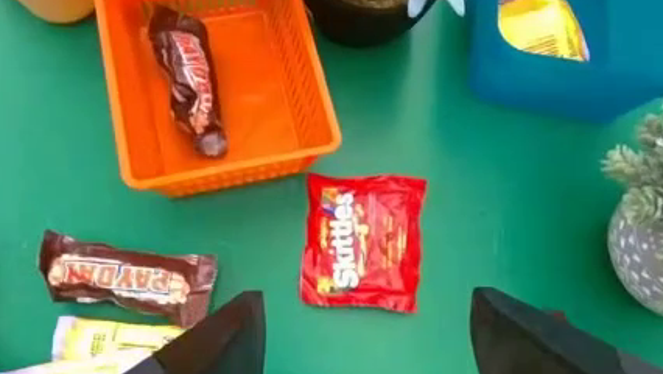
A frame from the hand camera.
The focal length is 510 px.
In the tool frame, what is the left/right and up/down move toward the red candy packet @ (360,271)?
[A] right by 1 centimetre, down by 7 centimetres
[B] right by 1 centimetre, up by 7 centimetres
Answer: [A] right by 1 centimetre, down by 7 centimetres
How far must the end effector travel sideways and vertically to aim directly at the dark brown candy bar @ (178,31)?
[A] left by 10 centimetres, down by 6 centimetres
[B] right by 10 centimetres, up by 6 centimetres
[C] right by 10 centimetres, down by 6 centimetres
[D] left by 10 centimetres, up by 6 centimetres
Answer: [D] left by 10 centimetres, up by 6 centimetres
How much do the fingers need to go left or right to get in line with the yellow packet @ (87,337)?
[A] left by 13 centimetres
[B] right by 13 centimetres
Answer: [A] left by 13 centimetres
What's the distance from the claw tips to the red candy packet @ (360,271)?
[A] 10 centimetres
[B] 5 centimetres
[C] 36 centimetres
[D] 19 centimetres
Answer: [D] 19 centimetres
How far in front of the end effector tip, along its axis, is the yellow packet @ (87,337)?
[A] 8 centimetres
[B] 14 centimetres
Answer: [B] 14 centimetres
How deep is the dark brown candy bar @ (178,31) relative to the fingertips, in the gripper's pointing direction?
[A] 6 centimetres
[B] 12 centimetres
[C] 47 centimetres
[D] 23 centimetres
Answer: [D] 23 centimetres
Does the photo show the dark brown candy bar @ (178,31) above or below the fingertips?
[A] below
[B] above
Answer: [B] above
